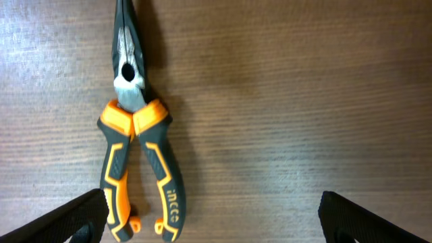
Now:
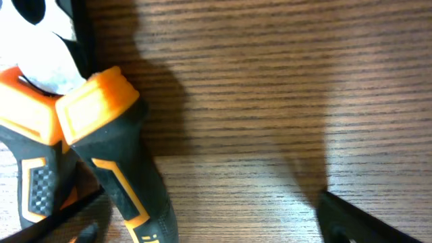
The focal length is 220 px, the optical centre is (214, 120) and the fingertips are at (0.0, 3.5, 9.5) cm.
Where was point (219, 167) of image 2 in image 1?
[210, 155]
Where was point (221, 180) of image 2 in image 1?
[211, 164]
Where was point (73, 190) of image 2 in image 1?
[127, 168]
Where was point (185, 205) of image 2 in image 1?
[189, 182]
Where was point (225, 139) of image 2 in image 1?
[212, 137]
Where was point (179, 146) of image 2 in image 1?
[187, 142]
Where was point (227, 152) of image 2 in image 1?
[214, 145]
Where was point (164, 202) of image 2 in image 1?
[179, 172]
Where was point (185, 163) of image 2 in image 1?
[190, 153]
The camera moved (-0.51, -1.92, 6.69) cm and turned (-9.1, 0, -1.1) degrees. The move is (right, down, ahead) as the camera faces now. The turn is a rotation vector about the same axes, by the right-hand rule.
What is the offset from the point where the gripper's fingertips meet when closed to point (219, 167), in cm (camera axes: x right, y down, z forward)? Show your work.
Same point in image 1: (210, 155)
Lens distortion: small
Corrected for the turn = (210, 155) rotated by (9.1, 0, 1.1) degrees = (210, 120)
Parallax in y = 120 − 167 = -47 px
Pixels from centre = 120 − 120 = 0 px
Depth = (focal length × move down − pixels from centre × move ahead) ÷ parallax = (220 × (-1.92) − 0 × 6.69) ÷ (-47) = (-422.4 − 0) ÷ (-47) = -422.4 ÷ (-47) = 9.0 cm
Right of the camera = (x − centre x) × depth ÷ focal length = (219 − 214) × 9.0 ÷ 220 = 0.2 cm
Down from the camera = (y − centre y) × depth ÷ focal length = (167 − 120) × 9.0 ÷ 220 = 1.9 cm
Offset = (right, down, depth) − fingertips = (0.2, 1.9, 9.0) − (0.0, 3.5, 9.5) = (0.2, -1.6, -0.5) cm
If I closed now, would that point be between the fingertips? maybe
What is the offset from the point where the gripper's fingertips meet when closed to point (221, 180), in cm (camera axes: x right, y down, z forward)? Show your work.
Same point in image 1: (211, 164)
Lens distortion: small
Corrected for the turn = (211, 164) rotated by (9.1, 0, 1.1) degrees = (211, 128)
Parallax in y = 128 − 180 = -52 px
Pixels from centre = 128 − 120 = 8 px
Depth = (focal length × move down − pixels from centre × move ahead) ÷ parallax = (220 × (-1.92) − 8 × 6.69) ÷ (-52) = (-422.4 − 53.52) ÷ (-52) = -475.92 ÷ (-52) = 9.2 cm
Right of the camera = (x − centre x) × depth ÷ focal length = (221 − 214) × 9.2 ÷ 220 = 0.3 cm
Down from the camera = (y − centre y) × depth ÷ focal length = (180 − 120) × 9.2 ÷ 220 = 2.5 cm
Offset = (right, down, depth) − fingertips = (0.3, 2.5, 9.2) − (0.0, 3.5, 9.5) = (0.3, -1.0, -0.3) cm
If I closed now, would that point be between the fingertips? maybe
